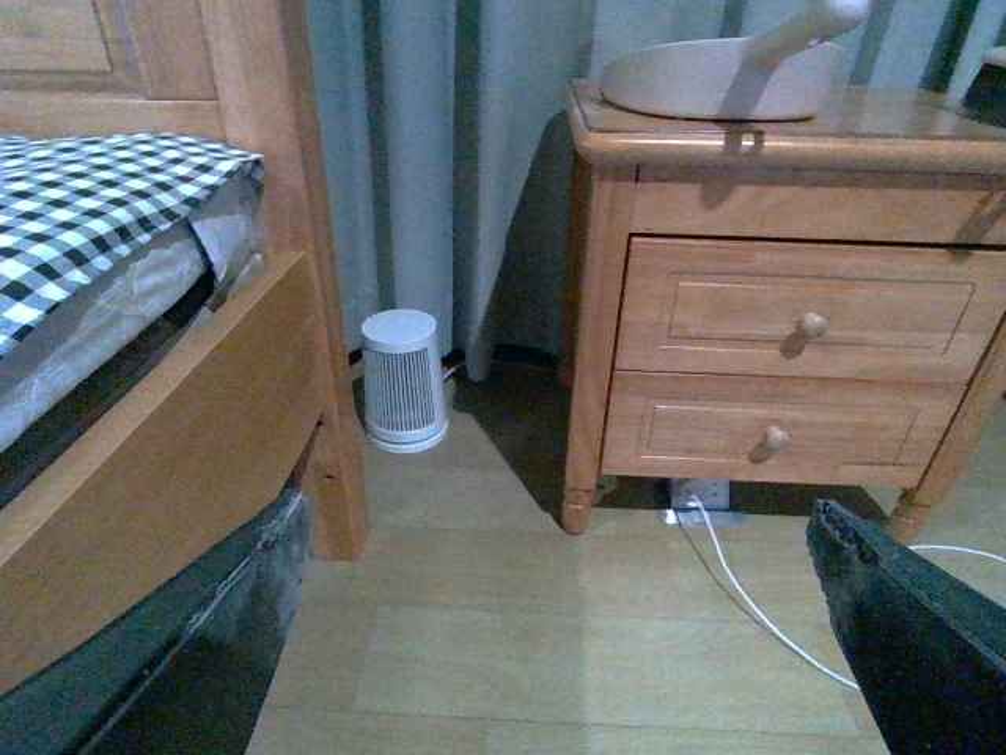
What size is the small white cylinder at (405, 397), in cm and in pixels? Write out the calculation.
Actual span ~ 22.2 cm
Edge pixels: (402, 310), (407, 451)
Apparent span = sqrt((407 - 402)**2 + (451 - 310)**2) = 141 px
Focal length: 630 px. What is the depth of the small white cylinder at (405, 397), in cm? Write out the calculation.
Distance from the camera = focal length * actual span / apparent span = 630 * 22.2 / 141 = 99.2 cm
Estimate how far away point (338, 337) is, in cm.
66.6
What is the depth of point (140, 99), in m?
0.50
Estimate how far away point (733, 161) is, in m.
0.55
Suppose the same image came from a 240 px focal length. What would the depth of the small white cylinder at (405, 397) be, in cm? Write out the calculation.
Distance from the camera = focal length * actual span / apparent span = 240 * 22.2 / 141 = 37.8 cm
